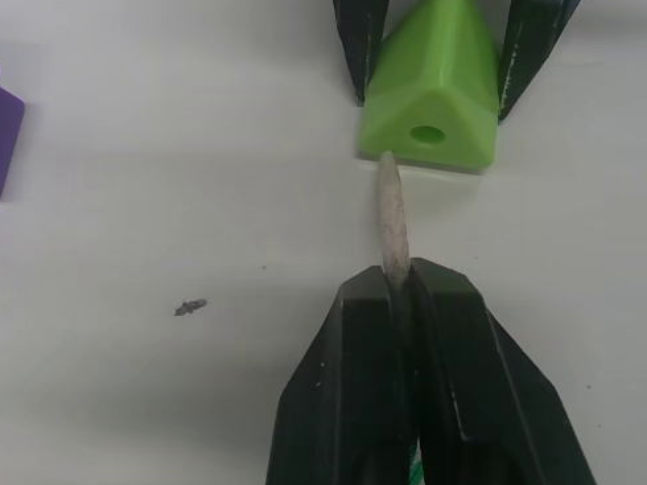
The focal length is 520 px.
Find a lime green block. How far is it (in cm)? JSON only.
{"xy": [433, 97], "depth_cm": 10.2}
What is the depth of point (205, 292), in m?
0.115
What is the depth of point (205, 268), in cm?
11.7
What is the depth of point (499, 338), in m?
0.070
